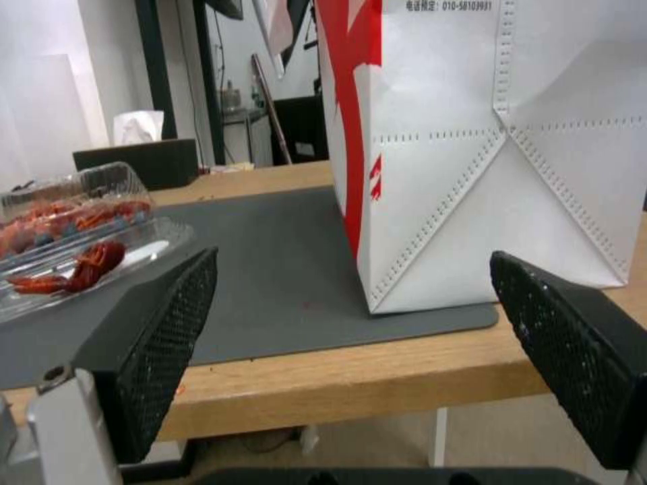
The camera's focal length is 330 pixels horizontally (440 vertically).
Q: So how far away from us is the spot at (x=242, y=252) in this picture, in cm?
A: 40.4 cm or so.
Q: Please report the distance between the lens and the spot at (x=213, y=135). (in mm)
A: Somewhere near 1430 mm.
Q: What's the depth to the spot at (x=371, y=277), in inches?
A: I'd estimate 9.6 in.
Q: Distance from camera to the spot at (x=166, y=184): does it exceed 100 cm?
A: No.
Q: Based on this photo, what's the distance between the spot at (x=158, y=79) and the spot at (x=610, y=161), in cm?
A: ~99.6 cm
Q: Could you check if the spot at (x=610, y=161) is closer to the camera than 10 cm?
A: No.
